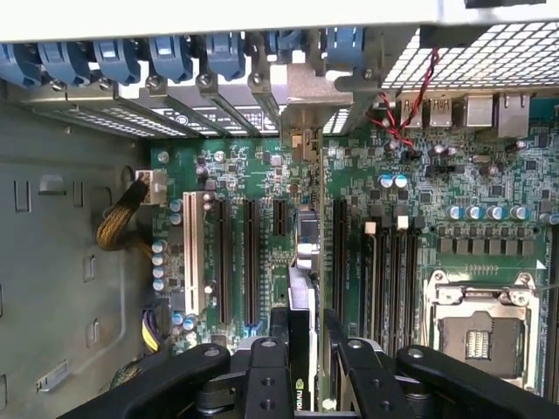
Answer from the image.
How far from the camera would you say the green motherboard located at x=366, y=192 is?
0.234 meters
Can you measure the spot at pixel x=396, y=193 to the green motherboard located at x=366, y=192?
0.020 meters
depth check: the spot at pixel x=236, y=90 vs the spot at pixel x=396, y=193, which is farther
the spot at pixel x=396, y=193
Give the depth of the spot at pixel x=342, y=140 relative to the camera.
0.233 meters
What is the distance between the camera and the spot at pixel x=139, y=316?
0.244 meters
